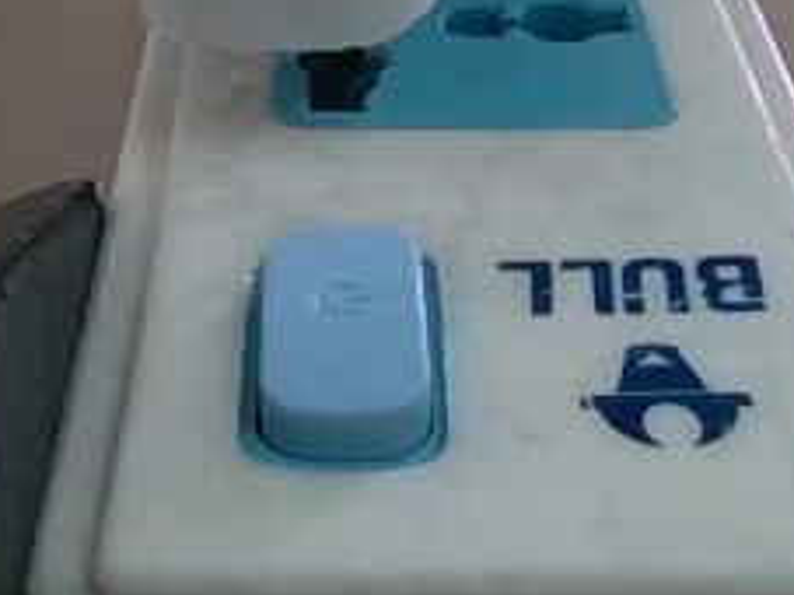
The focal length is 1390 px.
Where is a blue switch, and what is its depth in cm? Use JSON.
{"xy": [348, 369], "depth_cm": 8.6}
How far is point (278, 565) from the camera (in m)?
0.08
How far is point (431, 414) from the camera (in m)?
0.09
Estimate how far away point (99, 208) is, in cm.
10.5
